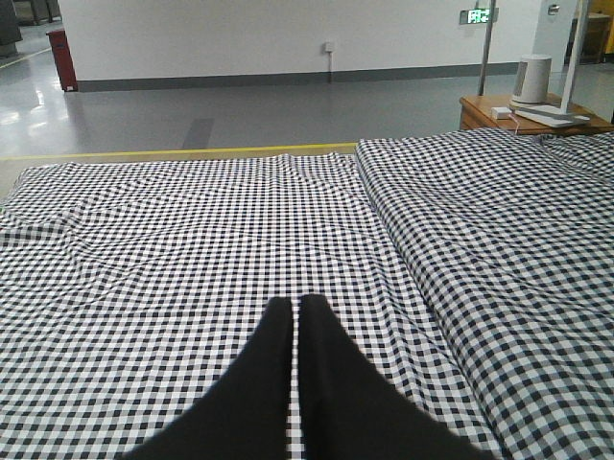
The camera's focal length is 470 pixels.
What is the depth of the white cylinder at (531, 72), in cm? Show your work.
Actual size ≈ 17.3 cm
Endpoints: (528, 102), (534, 55)
Size in the image = √((534 - 528)² + (102 - 55)²) = 47 px
Depth = focal length × actual size / size in the image = 470 × 17.3 / 47 = 173.0 cm
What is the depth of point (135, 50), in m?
4.333
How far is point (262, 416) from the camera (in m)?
0.068
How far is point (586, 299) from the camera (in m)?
0.696
